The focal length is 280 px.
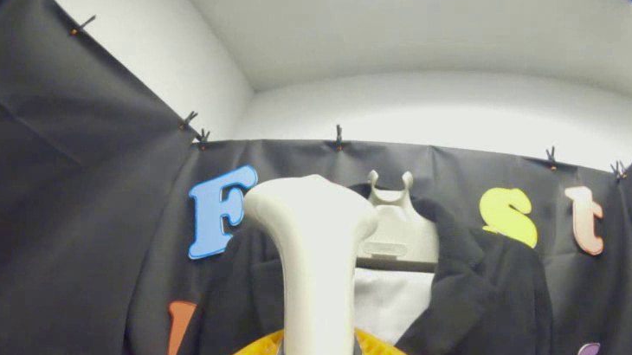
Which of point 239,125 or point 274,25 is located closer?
point 274,25

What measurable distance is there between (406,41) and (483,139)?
1.045 m

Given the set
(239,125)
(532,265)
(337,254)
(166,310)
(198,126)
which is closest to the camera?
(337,254)

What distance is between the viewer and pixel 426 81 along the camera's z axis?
180.0 centimetres

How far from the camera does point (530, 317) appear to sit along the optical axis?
0.182 meters

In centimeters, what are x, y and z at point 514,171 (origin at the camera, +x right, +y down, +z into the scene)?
(68.7, -5.3, 79.4)

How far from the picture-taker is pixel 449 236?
0.270 metres

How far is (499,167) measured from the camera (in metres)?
0.824

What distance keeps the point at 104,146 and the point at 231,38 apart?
5.657ft

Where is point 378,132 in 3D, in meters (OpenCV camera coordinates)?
(0.354, -0.300, 1.560)

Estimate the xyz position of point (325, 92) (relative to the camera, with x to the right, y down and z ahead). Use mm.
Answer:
(66, -765, 2079)

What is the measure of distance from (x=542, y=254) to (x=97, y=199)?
1.318 meters

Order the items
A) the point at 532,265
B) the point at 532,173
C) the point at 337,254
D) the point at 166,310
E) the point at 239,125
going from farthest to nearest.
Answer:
the point at 239,125 → the point at 532,173 → the point at 166,310 → the point at 532,265 → the point at 337,254

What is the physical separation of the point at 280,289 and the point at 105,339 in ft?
2.357

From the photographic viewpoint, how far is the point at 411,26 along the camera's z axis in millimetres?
1604

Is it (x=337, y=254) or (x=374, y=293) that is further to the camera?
(x=374, y=293)

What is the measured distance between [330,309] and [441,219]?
0.230m

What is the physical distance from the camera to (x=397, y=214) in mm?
312

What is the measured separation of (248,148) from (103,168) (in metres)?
0.585

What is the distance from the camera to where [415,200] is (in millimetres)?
332

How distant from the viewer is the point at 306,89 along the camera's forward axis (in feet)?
7.211

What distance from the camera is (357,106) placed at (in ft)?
5.949

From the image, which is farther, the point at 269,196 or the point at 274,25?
the point at 274,25
